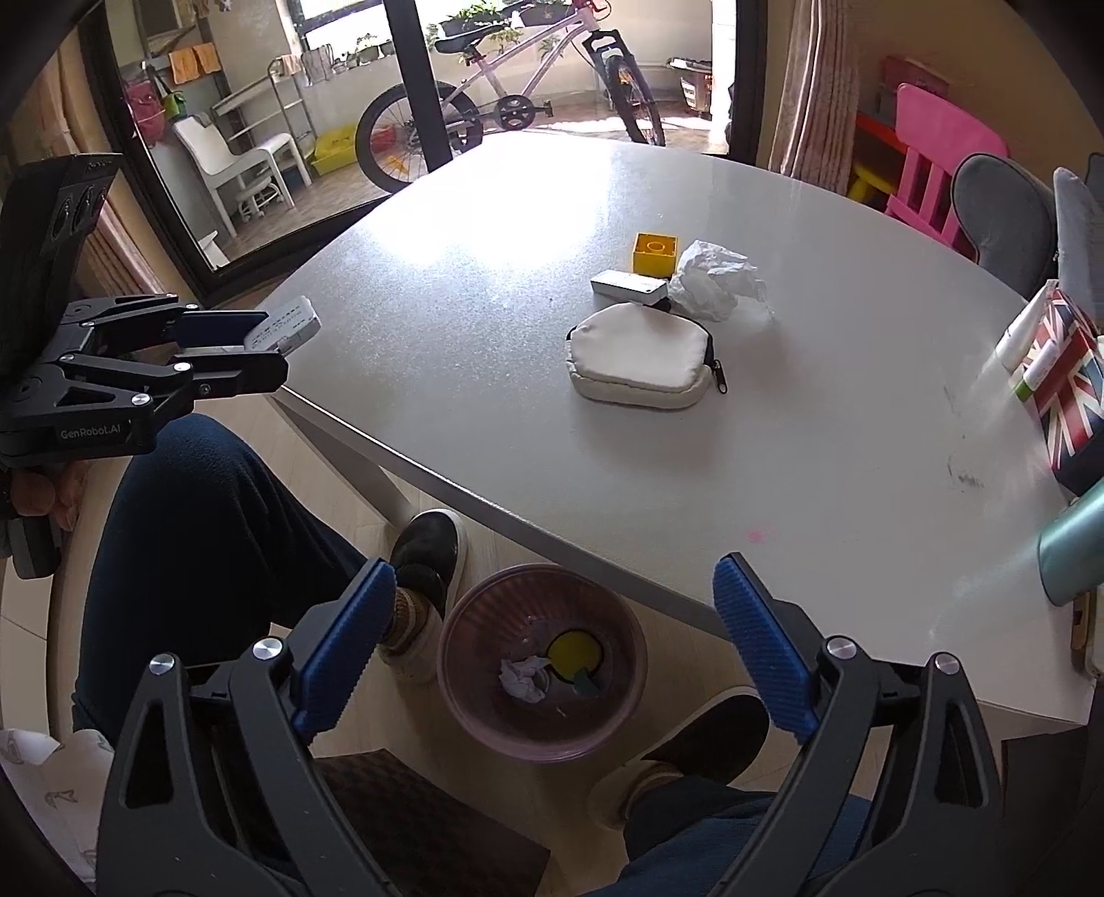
Relative to the crumpled paper near (718, 280), the pink bin near (484, 718) in camera depth is farther.
With the camera unmoved, the horizontal direction the crumpled paper near (718, 280) must move in to be centred is left.
The yellow brick near (654, 254) is the target; the vertical direction the crumpled tissue near (521, 678) needs to travel in the image is up.
In image terms, the vertical direction the pink bin near (484, 718) must move to reach the white zip pouch near (642, 359) is up.
Vertical direction in the photo, the small white box near (630, 285) to the crumpled tissue near (521, 678): down.
toward the crumpled tissue near (521, 678), the camera-relative depth direction for the white zip pouch near (642, 359): farther
In this picture, the crumpled paper near (718, 280) is positioned, with respect to the pink bin near (484, 718), to the right.
direction to move the crumpled tissue near (521, 678) to reach the crumpled paper near (718, 280), left or right: right
